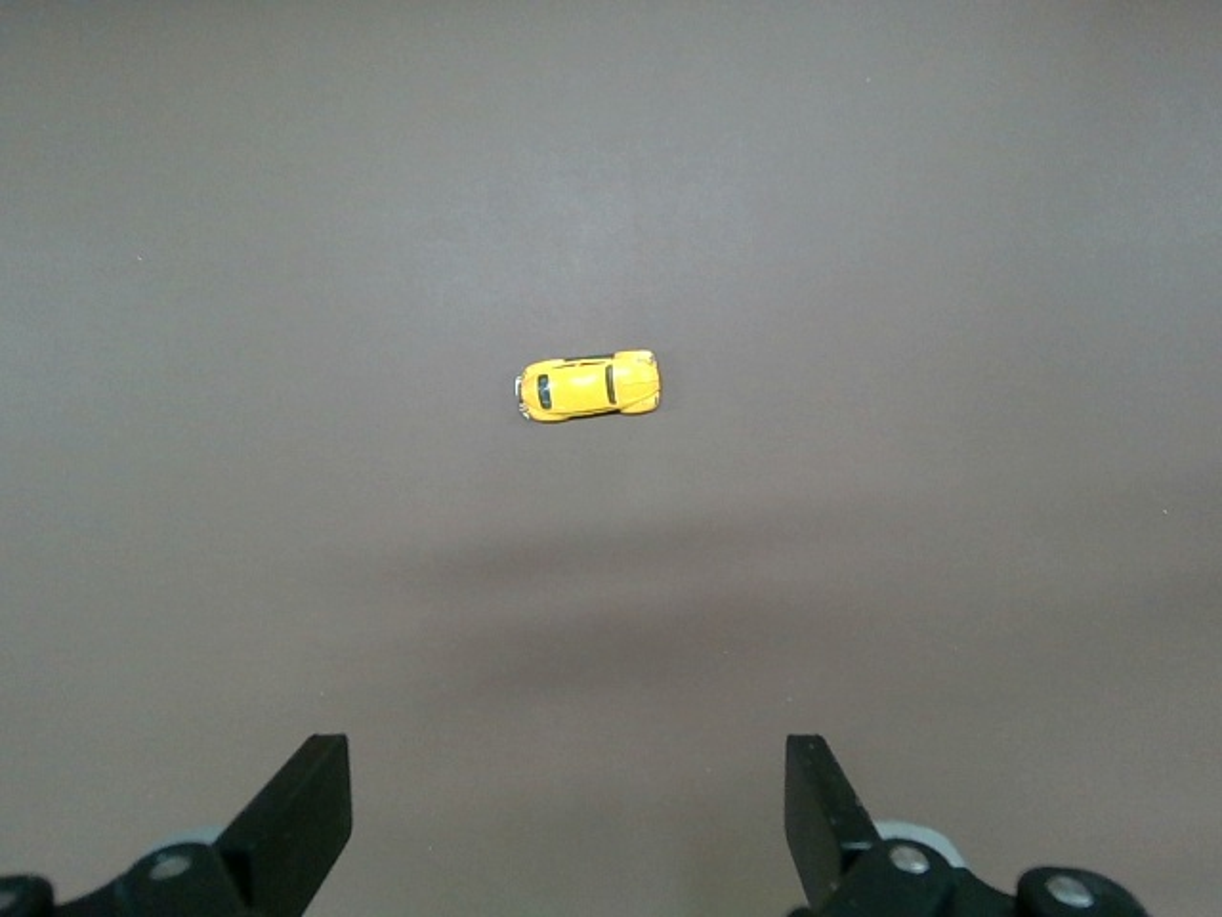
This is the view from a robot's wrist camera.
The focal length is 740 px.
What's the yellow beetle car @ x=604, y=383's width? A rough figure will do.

Around 0.04 m

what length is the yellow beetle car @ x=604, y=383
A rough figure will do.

Around 0.11 m

